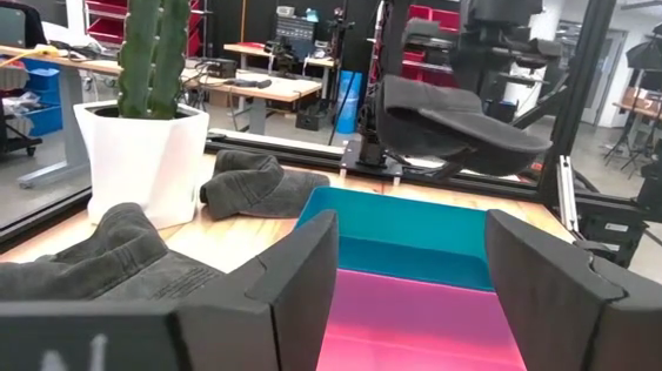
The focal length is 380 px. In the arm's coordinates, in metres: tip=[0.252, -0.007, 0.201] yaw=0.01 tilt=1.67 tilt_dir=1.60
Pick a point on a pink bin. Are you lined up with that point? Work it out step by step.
Pink bin: at (408, 324)
Where the gripper would land if lowered vertically: below the picture
Error right in the picture ≈ 0.048 m
Error up in the picture ≈ 0.209 m
Picture right, in the arm's axes = (cos(yaw), sin(yaw)) = (cos(0.01), sin(0.01)) = (1.000, 0.010)
Picture up, in the arm's axes = (-sin(yaw), cos(yaw)) = (-0.010, 1.000)
Move = error right × picture right + error up × picture up = 0.048 × (1.000, 0.010) + 0.209 × (-0.010, 1.000) = (0.046, 0.209) m
Target = tip + move = (0.252, -0.007) + (0.046, 0.209) = (0.298, 0.202) m
Length of the move = √(0.046² + 0.209²) = 0.214 m
Lined up (within 0.02 m)? 0.214 ≥ 0.02, so no
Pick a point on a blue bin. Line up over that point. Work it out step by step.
Blue bin: at (408, 240)
Where the gripper would land if lowered vertically: below the picture
Error right in the picture ≈ 0.061 m
Error up in the picture ≈ 0.394 m
Picture right, in the arm's axes = (cos(yaw), sin(yaw)) = (cos(0.01), sin(0.01)) = (1.000, 0.010)
Picture up, in the arm's axes = (-sin(yaw), cos(yaw)) = (-0.010, 1.000)
Move = error right × picture right + error up × picture up = 0.061 × (1.000, 0.010) + 0.394 × (-0.010, 1.000) = (0.057, 0.395) m
Target = tip + move = (0.252, -0.007) + (0.057, 0.395) = (0.309, 0.388) m
Length of the move = √(0.057² + 0.395²) = 0.399 m
Lined up before moving (within 0.02 m)? 0.399 ≥ 0.02, so no
